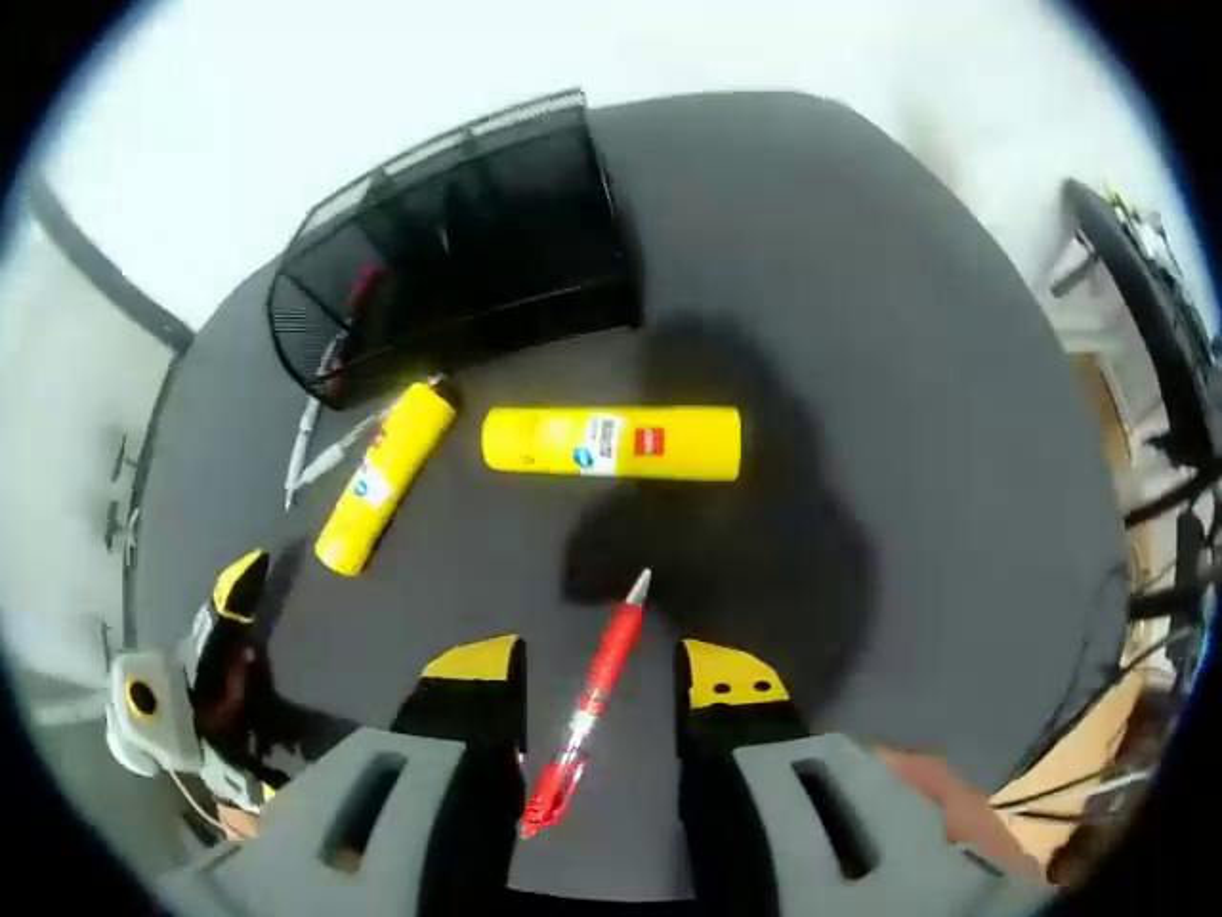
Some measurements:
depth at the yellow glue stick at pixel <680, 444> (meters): 0.156
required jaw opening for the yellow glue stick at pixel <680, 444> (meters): 0.028
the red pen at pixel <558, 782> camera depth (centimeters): 13.3
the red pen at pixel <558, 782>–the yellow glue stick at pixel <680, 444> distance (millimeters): 157
